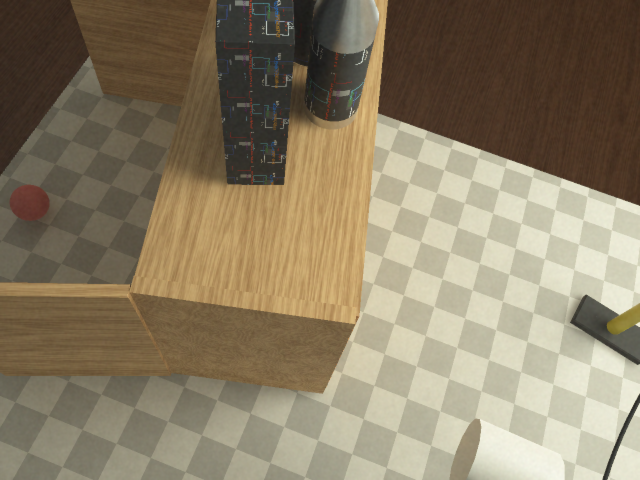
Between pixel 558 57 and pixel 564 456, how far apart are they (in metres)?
2.059

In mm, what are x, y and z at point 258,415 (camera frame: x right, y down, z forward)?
(-88, 251, 859)

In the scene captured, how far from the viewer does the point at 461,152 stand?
3.601ft

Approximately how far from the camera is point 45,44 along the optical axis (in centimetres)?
228.3

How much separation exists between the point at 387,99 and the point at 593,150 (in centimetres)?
81.6

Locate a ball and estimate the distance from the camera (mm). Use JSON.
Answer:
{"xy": [29, 202], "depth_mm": 915}

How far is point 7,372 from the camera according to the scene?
0.831 meters

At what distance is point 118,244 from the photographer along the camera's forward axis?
0.954 m

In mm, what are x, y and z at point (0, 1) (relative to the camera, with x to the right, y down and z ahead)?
(-1256, -938, 2356)

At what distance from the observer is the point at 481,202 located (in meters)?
1.054

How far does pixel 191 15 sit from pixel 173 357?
0.495 m

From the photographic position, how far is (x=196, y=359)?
786mm

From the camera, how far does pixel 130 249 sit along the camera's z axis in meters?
0.953

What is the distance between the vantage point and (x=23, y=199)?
2.995 ft

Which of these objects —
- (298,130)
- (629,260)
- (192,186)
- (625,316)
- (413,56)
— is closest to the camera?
(192,186)

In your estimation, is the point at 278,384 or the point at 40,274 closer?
the point at 278,384

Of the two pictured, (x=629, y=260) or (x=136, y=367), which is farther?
(x=629, y=260)

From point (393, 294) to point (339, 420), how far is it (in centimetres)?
21.7
